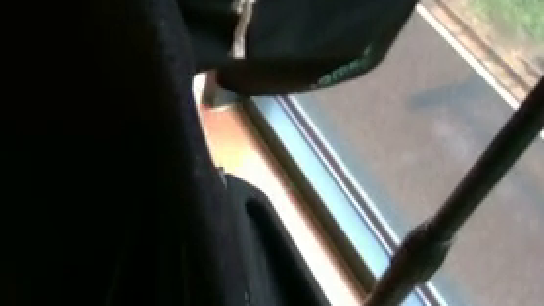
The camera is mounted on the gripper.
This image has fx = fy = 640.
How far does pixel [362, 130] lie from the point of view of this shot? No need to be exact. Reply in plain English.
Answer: Around 1.5 m.
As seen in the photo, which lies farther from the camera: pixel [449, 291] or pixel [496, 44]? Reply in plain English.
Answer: That's pixel [449, 291].
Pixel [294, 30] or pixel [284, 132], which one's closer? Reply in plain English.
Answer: Pixel [294, 30].
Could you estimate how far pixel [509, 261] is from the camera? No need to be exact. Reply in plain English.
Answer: Somewhere near 1.3 m.
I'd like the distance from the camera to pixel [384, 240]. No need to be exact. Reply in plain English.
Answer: Approximately 1.4 m.
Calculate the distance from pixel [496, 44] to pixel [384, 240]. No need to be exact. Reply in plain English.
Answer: 0.5 m
